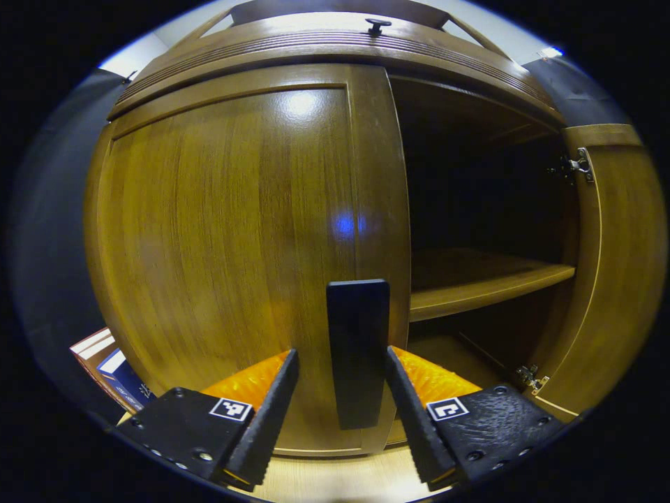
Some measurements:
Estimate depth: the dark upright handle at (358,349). It's roughly 11.9 cm from the lens.
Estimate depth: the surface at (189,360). It's roughly 13.7 cm from the lens.
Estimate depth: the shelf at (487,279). It's roughly 17.2 cm from the lens.
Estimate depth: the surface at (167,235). It's roughly 11.8 cm from the lens.
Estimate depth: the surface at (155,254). It's roughly 11.9 cm from the lens.
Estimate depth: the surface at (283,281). It's roughly 13.0 cm from the lens.
